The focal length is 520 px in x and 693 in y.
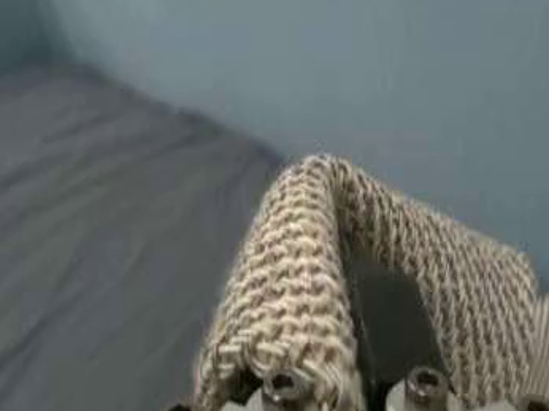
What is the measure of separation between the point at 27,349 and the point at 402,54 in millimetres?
479

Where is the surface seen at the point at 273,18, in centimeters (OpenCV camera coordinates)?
(-0.1, -19.5, 74.5)

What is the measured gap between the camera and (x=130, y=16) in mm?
980

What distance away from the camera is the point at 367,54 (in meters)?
0.655

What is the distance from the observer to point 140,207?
66.0 cm

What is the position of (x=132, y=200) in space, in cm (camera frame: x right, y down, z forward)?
(-18.4, -0.4, 67.1)

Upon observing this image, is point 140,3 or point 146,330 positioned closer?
point 146,330

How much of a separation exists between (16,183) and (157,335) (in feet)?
1.144

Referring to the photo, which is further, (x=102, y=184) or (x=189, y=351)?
(x=102, y=184)

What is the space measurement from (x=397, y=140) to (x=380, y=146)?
0.027 metres

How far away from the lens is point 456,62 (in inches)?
22.80

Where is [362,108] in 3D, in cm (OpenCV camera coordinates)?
(11.5, -9.3, 68.7)

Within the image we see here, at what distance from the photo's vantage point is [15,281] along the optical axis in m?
0.580

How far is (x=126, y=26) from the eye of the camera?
3.289 feet

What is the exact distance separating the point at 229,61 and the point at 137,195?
0.251 meters

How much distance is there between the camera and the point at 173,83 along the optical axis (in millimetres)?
959

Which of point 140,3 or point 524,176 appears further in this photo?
point 140,3

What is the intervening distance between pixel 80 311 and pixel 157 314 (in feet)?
0.284

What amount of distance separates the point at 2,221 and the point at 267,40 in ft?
1.326

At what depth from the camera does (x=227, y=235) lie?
60.7cm

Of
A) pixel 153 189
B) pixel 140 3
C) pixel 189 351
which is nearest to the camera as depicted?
pixel 189 351

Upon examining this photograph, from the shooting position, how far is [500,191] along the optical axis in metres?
0.591

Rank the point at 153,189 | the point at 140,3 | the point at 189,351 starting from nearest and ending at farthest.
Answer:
the point at 189,351
the point at 153,189
the point at 140,3
